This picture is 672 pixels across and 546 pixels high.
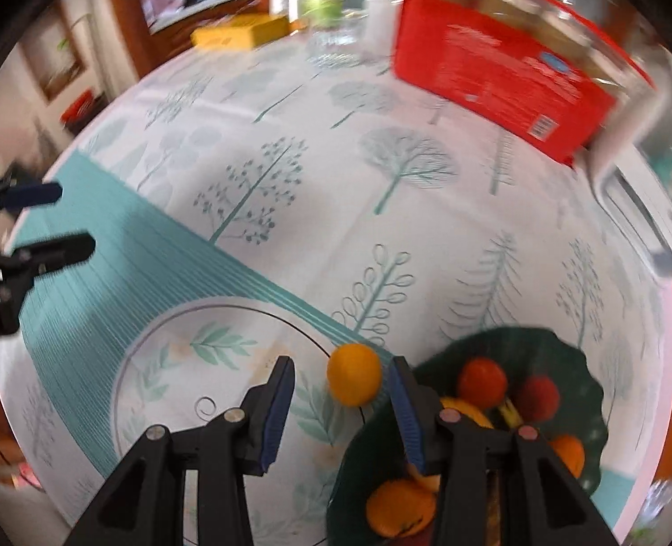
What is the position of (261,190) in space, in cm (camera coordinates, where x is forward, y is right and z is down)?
(21.6, -6.2, -7.0)

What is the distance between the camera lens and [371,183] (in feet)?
0.729

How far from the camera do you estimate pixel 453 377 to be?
14.3 cm

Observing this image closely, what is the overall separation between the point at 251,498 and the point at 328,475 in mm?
56

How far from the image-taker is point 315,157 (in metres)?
0.232

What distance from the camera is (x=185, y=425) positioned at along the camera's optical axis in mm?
144

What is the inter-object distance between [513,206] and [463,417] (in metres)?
0.235

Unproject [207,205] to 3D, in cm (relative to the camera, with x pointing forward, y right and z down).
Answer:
(21.0, -10.9, -5.9)

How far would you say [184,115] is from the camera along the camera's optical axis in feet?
0.870

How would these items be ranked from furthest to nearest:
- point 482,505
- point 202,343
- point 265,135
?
point 265,135, point 202,343, point 482,505

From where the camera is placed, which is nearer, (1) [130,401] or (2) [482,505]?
(2) [482,505]

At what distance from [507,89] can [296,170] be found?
272 millimetres

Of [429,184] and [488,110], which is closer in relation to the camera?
[429,184]

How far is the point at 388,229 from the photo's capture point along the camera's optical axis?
0.205 metres

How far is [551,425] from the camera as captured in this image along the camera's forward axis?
5.37 inches

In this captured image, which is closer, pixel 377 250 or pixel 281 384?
pixel 281 384

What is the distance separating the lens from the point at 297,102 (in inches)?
10.58

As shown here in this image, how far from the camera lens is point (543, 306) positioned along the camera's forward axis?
186mm

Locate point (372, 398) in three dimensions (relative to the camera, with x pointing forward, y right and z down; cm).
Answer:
(13.9, 2.0, 6.9)

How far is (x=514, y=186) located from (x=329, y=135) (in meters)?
0.200

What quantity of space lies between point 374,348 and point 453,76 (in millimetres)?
329

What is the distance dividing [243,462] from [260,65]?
45.8 cm

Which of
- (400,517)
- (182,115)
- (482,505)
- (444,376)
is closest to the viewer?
(482,505)
